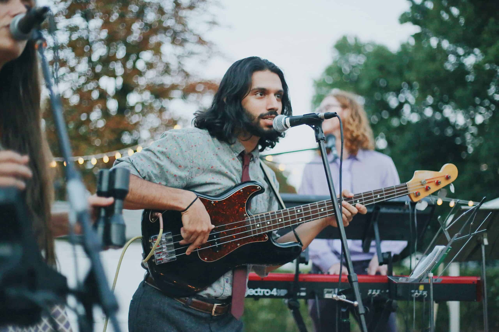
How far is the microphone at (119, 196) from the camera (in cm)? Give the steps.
Opposite edges: (120, 167), (116, 247)
Real size parallel to the image plane ≈ 22.4 cm
Apparent size = sqrt((120 - 116)^2 + (247 - 167)^2) = 80 px
Focal length ≈ 470 px
Depth = focal length * real size / apparent size = 470 * 22.4 / 80 = 131.6 cm
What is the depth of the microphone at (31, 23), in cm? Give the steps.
Opposite edges: (10, 29), (50, 9)
Real size parallel to the image plane ≈ 12.1 cm
Apparent size = sqrt((50 - 10)^2 + (29 - 9)^2) = 45 px
Depth = focal length * real size / apparent size = 470 * 12.1 / 45 = 126.4 cm
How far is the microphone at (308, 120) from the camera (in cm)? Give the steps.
Opposite edges: (273, 120), (335, 116)
Real size parallel to the image plane ≈ 32.8 cm
Apparent size = sqrt((335 - 273)^2 + (120 - 116)^2) = 62 px
Depth = focal length * real size / apparent size = 470 * 32.8 / 62 = 248.6 cm
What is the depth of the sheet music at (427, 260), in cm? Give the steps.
Opposite edges: (443, 245), (412, 279)
Real size parallel to the image plane ≈ 25.0 cm
Apparent size = sqrt((443 - 412)^2 + (279 - 245)^2) = 46 px
Depth = focal length * real size / apparent size = 470 * 25.0 / 46 = 255.4 cm
